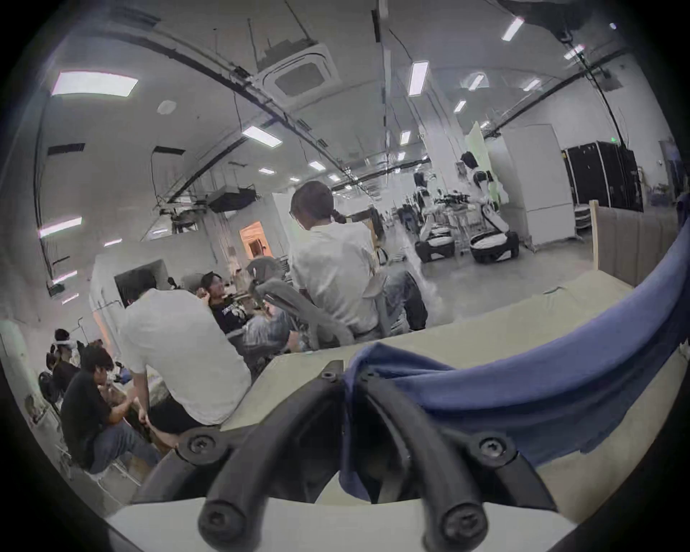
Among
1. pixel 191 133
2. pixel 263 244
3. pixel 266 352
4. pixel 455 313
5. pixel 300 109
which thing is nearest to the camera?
pixel 266 352

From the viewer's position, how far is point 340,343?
100.7cm

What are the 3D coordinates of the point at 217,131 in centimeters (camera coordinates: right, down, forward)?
(-344.3, -390.6, 386.3)

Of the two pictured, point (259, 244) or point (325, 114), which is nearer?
point (325, 114)

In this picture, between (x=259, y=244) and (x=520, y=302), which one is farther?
(x=259, y=244)

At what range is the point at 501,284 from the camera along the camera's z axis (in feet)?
5.92

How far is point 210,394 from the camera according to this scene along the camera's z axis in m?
0.64

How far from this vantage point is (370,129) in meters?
6.21

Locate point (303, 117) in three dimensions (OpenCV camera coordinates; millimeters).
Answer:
(-1331, -5096, 5171)

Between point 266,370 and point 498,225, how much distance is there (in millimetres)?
3054

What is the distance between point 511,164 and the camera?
1.93 metres

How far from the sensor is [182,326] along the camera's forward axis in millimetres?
649

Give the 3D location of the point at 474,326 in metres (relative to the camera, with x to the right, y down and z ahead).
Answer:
(0.552, 0.214, 0.751)

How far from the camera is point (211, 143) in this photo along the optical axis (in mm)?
4230

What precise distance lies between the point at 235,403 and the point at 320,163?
7.61 m

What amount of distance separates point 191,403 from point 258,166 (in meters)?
8.00

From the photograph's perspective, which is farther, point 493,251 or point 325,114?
point 325,114

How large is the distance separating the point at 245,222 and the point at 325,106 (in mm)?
4831

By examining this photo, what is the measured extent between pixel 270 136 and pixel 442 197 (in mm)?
3507

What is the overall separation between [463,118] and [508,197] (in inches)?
179.76

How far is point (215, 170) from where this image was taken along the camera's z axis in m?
5.61

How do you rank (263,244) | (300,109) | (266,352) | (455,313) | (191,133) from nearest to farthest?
(266,352) < (455,313) < (191,133) < (300,109) < (263,244)

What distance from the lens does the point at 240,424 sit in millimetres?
614
